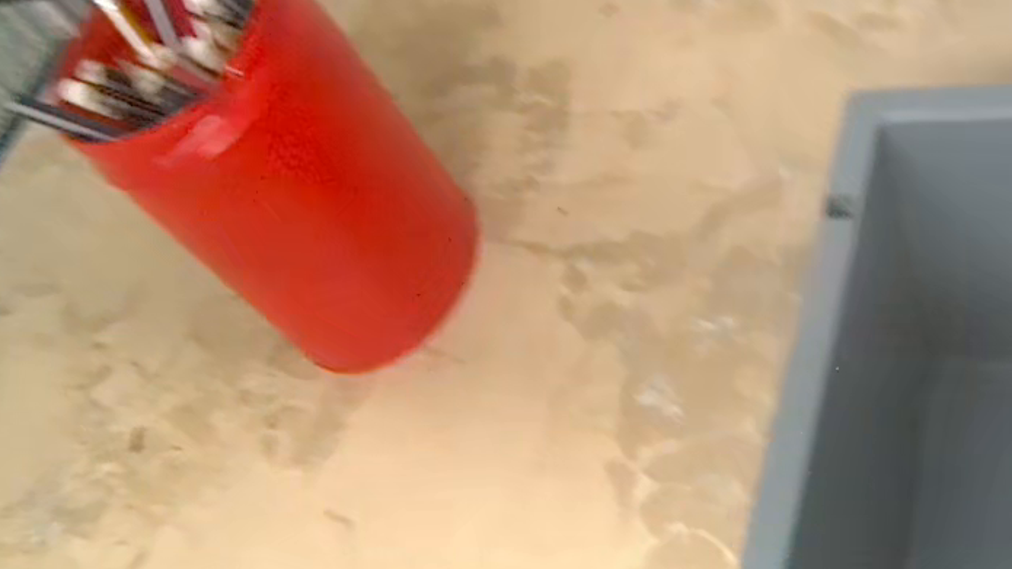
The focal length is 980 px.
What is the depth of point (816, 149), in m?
0.406
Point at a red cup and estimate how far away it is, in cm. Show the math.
Location: (289, 176)
Endpoints: (213, 271), (379, 85)
Span in pixels = √((379 - 213)² + (271 - 85)²) = 249 px
True span ≈ 9.6 cm
Distance = focal length × true span / span in pixels = 980 × 9.6 / 249 = 37.8 cm
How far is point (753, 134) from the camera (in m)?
0.426
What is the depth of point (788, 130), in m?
0.419
